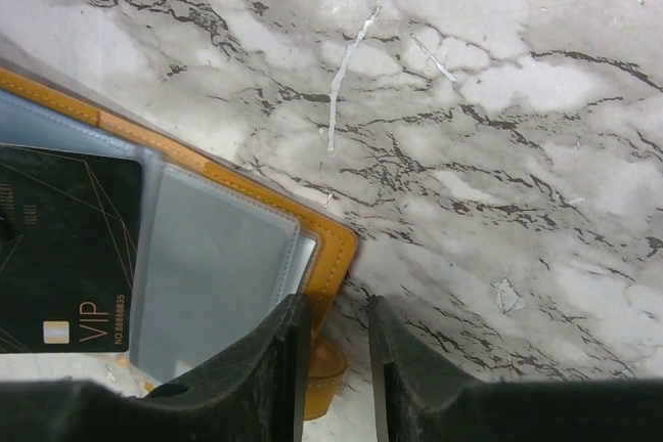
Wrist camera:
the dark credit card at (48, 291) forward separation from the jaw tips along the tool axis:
10 millimeters
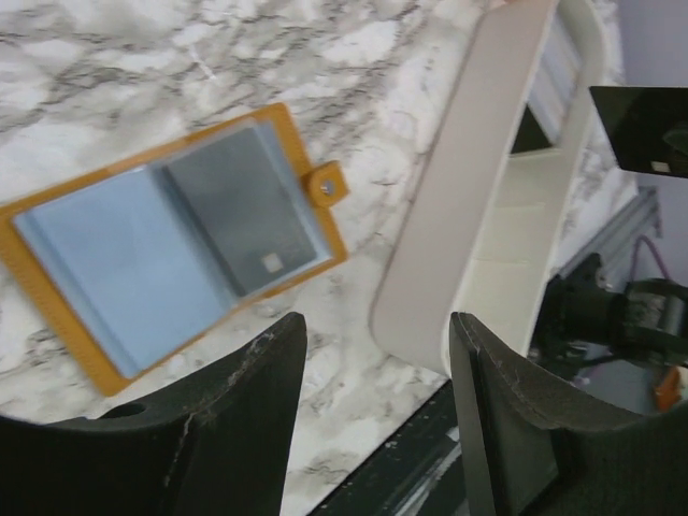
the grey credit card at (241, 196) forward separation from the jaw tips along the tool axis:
115 millimeters
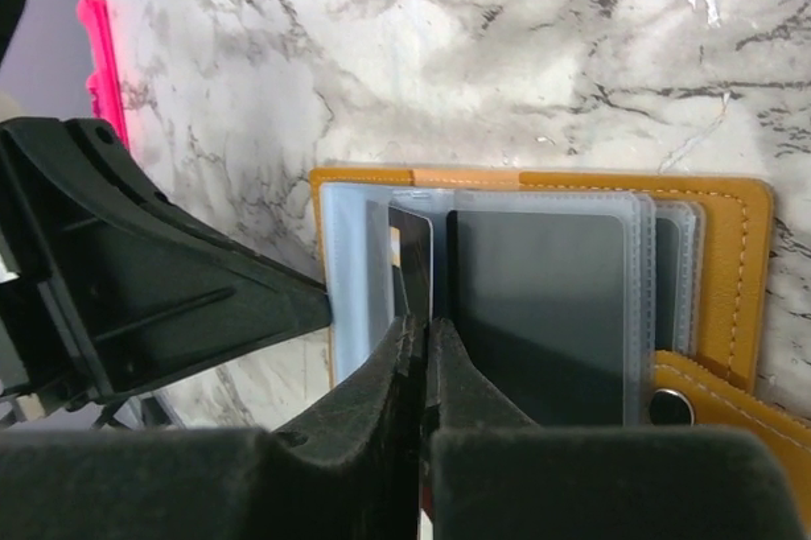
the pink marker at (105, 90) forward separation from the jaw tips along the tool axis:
290 millimeters
